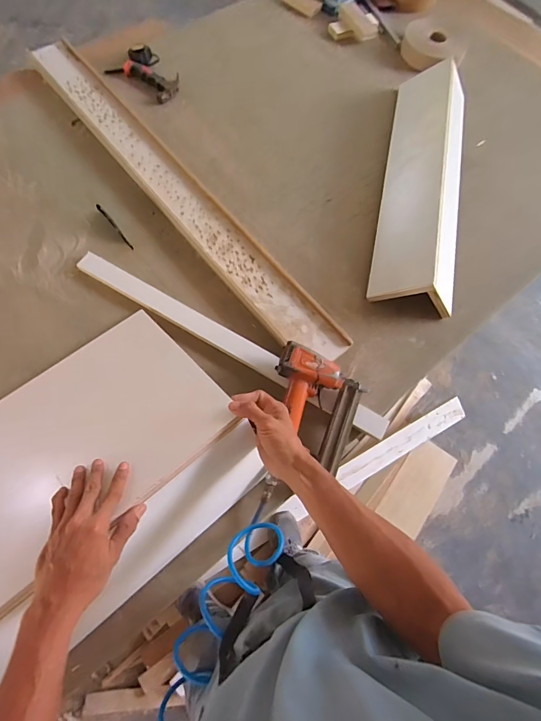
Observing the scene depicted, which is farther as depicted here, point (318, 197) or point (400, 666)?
point (318, 197)

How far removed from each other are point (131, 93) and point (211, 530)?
1.104 meters

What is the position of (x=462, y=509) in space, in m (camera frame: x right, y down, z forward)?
(0.750, 0.580, 1.444)

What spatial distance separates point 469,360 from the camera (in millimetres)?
1637

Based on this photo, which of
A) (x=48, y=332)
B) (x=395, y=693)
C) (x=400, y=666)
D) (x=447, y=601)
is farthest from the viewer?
(x=48, y=332)

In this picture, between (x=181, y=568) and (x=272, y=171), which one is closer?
(x=181, y=568)

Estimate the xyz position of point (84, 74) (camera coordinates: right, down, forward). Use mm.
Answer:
(-504, -775, 1002)

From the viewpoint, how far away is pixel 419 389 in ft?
5.116

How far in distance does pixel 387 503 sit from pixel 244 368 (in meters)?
0.998

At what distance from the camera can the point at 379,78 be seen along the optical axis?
107.5 cm

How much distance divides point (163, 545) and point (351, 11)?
152.8 centimetres

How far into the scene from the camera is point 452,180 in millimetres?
933

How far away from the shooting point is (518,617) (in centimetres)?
134.0

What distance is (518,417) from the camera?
159.1 cm

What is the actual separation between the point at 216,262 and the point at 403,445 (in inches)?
41.13

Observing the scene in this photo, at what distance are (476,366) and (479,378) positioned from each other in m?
0.054

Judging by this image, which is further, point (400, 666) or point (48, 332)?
point (48, 332)

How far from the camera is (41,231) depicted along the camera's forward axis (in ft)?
2.725

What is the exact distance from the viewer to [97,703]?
116.6 cm

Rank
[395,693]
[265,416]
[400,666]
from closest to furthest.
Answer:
[395,693], [400,666], [265,416]

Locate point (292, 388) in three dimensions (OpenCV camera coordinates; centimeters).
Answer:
(4.0, 5.1, 66.6)

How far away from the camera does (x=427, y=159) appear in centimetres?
87.1

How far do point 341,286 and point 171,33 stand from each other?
984 mm
